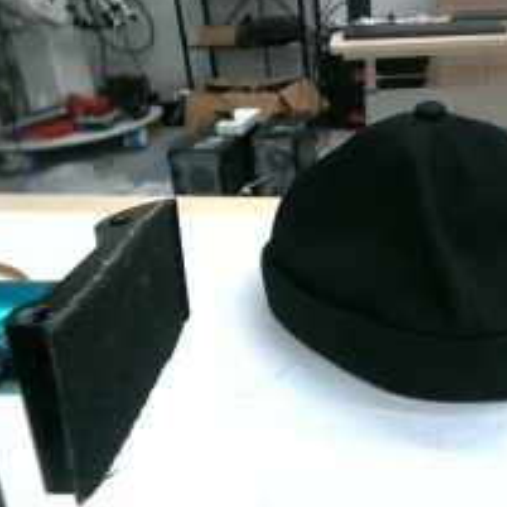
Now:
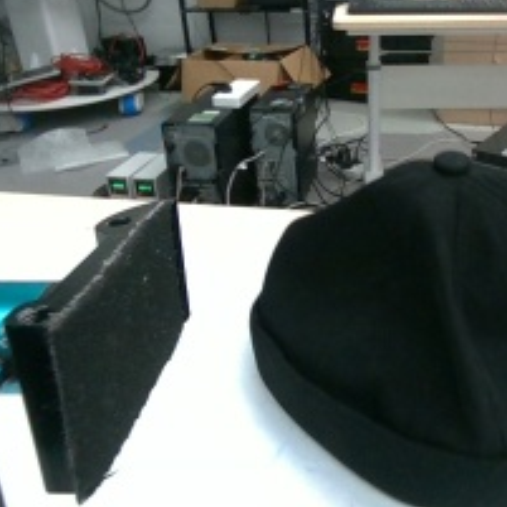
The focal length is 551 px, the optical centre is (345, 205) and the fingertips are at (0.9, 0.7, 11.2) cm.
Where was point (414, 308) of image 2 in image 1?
[402, 228]
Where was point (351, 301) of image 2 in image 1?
[348, 230]
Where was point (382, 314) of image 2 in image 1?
[374, 236]
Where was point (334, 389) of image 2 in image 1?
[335, 301]
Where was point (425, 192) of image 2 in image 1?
[407, 132]
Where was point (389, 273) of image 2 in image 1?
[380, 202]
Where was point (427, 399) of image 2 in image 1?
[415, 299]
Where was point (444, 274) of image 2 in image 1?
[425, 195]
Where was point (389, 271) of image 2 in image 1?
[379, 200]
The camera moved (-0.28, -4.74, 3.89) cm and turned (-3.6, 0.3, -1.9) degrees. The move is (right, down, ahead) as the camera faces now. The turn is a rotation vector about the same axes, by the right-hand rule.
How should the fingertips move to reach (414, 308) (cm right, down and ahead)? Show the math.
Match in image 1: (402, 228)
Lens distortion: small
Without the rotation = (402, 228) rotated by (3.6, -0.3, 1.9) degrees = (399, 195)
Parallax in y = 195 - 308 = -113 px
Pixels from centre = 195 - 205 = -10 px
Depth = (focal length · move down - pixels from centre · move ahead) / parallax = (551 · (-4.74) - (-10) · 3.89) / (-113) = (-2611.74 - (-38.9)) / (-113) = -2572.84 / (-113) = 22.8 cm
Right of the camera = (x - centre x) · depth / focal length = (414 - 345) · 22.8 / 551 = 2.9 cm
Down from the camera = (y - centre y) · depth / focal length = (308 - 205) · 22.8 / 551 = 4.3 cm
From the fingertips = (right, down, depth) - fingertips = (2.9, 4.3, 22.8) - (0.9, 0.7, 11.2) = (2.0, 3.6, 11.6) cm
Is that point where the fingertips would close? no
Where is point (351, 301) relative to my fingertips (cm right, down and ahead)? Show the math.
Match in image 1: (348, 230)
Lens distortion: small
Without the rotation = (348, 230) rotated by (3.6, -0.3, 1.9) degrees = (345, 195)
Parallax in y = 195 - 301 = -106 px
Pixels from centre = 195 - 205 = -10 px
Depth = (focal length · move down - pixels from centre · move ahead) / parallax = (551 · (-4.74) - (-10) · 3.89) / (-106) = (-2611.74 - (-38.9)) / (-106) = -2572.84 / (-106) = 24.3 cm
Right of the camera = (x - centre x) · depth / focal length = (351 - 345) · 24.3 / 551 = 0.3 cm
Down from the camera = (y - centre y) · depth / focal length = (301 - 205) · 24.3 / 551 = 4.2 cm
From the fingertips = (right, down, depth) - fingertips = (0.3, 4.2, 24.3) - (0.9, 0.7, 11.2) = (-0.6, 3.5, 13.1) cm
Is that point where the fingertips would close? no
